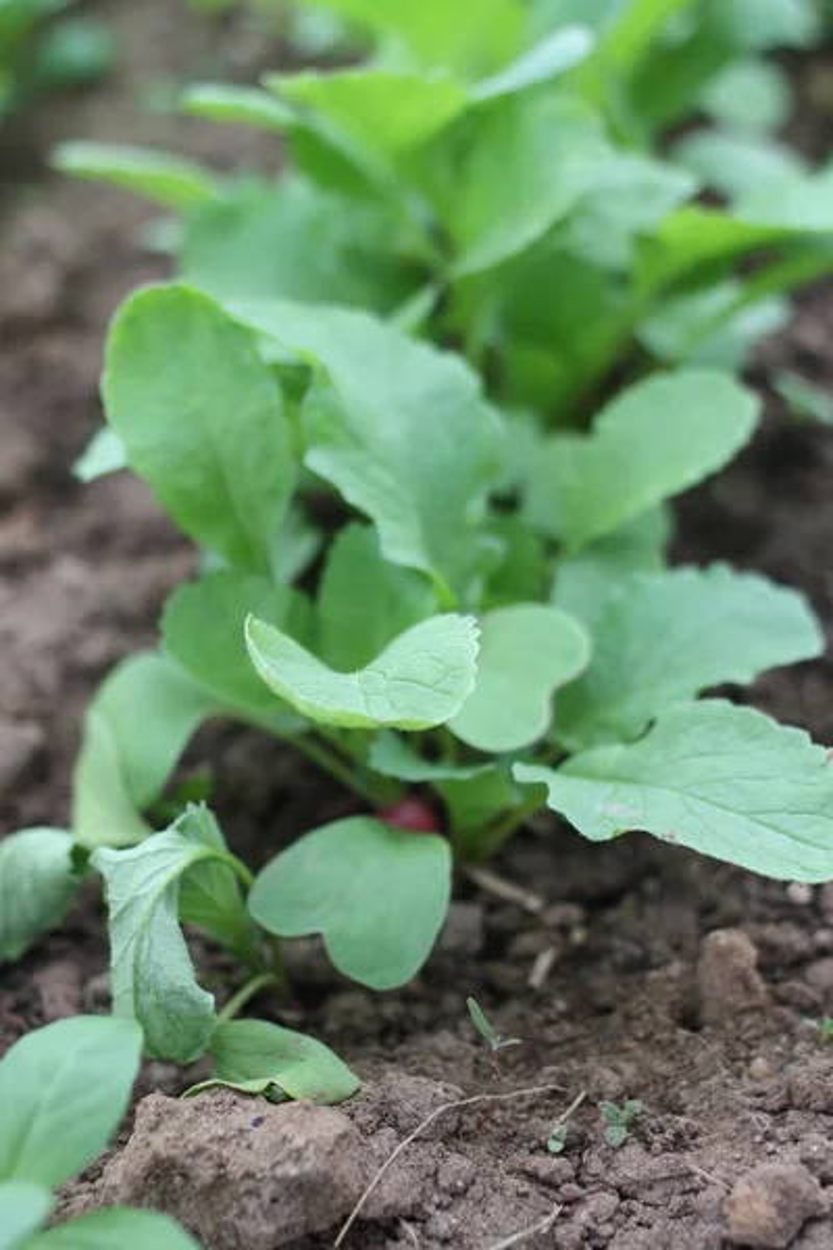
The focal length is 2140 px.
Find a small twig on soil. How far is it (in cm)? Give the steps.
Pixel: (423, 1128)
Edge pixels: (334, 1242), (563, 1086)
Span in pixels = sqrt((563 - 334)^2 + (1242 - 1086)^2) = 277 px
Real span ≈ 3.5 cm
Depth = focal length * real span / span in pixels = 2140 * 3.5 / 277 = 27.0 cm
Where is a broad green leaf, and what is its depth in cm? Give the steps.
Pixel: (394, 434)
Edge pixels: (300, 305), (480, 561)
Span in pixels = sqrt((480 - 300)^2 + (561 - 305)^2) = 313 px
Real span ≈ 4.7 cm
Depth = focal length * real span / span in pixels = 2140 * 4.7 / 313 = 32.1 cm
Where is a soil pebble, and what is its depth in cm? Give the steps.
Pixel: (773, 1205)
Edge pixels: (729, 1232), (815, 1178)
Span in pixels = sqrt((815 - 729)^2 + (1232 - 1178)^2) = 102 px
Real span ≈ 1.2 cm
Depth = focal length * real span / span in pixels = 2140 * 1.2 / 102 = 25.2 cm
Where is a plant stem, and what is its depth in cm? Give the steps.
Pixel: (334, 765)
Edge pixels: (294, 738), (375, 798)
Span in pixels = sqrt((375 - 294)^2 + (798 - 738)^2) = 101 px
Real span ≈ 1.6 cm
Depth = focal length * real span / span in pixels = 2140 * 1.6 / 101 = 33.9 cm
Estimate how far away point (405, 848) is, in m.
0.296
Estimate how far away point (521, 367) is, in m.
0.401
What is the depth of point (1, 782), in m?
0.335
